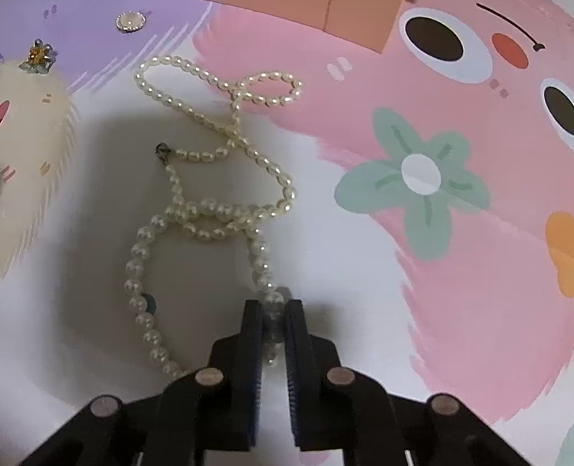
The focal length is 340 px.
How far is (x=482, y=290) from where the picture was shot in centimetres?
13.7

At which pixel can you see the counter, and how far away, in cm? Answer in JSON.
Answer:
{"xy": [382, 283], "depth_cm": 13.6}

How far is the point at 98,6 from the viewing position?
0.560ft

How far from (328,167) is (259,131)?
3.5 cm

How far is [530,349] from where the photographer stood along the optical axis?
5.16 inches

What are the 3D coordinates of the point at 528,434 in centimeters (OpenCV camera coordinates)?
(12.6, 10.5, 11.9)

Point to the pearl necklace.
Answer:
[210, 194]

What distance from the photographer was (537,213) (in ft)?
0.491

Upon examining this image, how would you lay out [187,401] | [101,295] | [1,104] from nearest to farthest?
[187,401], [101,295], [1,104]

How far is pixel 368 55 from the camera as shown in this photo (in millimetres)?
166

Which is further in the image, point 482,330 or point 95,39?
point 95,39

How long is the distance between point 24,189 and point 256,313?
137 millimetres

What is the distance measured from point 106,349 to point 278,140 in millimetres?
118

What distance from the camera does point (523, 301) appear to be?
137 mm

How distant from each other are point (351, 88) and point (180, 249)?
11.3cm

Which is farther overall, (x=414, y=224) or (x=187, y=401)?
(x=414, y=224)

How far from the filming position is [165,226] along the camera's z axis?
5.36 inches

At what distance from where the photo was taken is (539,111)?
0.555 ft

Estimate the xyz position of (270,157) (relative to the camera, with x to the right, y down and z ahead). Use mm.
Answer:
(-7, -33, 147)
